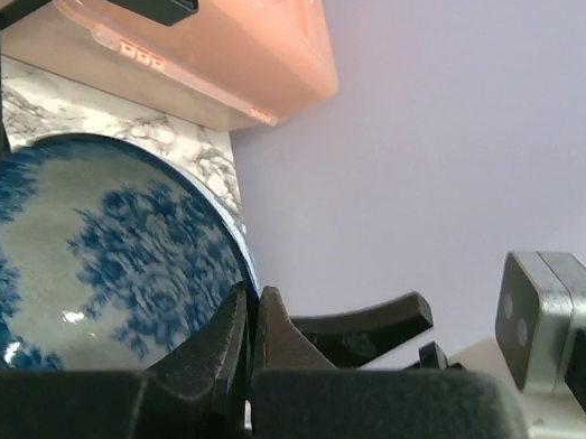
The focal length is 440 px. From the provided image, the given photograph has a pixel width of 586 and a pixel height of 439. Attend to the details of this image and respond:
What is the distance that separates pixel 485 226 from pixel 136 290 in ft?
1.889

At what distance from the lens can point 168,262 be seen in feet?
0.602

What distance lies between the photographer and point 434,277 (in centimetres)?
67.5

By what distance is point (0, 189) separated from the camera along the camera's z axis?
0.534ft

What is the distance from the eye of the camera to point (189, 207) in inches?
6.71

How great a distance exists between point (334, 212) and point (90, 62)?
1.424ft

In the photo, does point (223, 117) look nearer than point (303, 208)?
Yes

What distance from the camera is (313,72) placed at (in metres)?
0.581

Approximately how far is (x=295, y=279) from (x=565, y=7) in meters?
0.551

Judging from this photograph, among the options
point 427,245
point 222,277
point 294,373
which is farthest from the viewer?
point 427,245

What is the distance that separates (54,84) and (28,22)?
108 mm

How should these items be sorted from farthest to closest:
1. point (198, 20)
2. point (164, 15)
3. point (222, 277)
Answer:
point (198, 20)
point (164, 15)
point (222, 277)

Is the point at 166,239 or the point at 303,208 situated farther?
the point at 303,208

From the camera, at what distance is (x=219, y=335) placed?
0.318ft

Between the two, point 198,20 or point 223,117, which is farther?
point 223,117

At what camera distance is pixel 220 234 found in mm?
168

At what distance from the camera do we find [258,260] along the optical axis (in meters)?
0.785

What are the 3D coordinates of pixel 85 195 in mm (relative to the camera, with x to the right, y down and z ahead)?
(-83, -10, 173)

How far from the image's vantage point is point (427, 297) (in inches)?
26.68

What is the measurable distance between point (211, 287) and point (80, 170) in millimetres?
68

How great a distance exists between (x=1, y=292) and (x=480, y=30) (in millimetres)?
686

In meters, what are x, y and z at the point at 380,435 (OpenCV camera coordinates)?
(0.006, 0.015, 0.030)

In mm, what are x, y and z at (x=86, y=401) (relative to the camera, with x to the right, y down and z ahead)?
(-15, 13, 31)
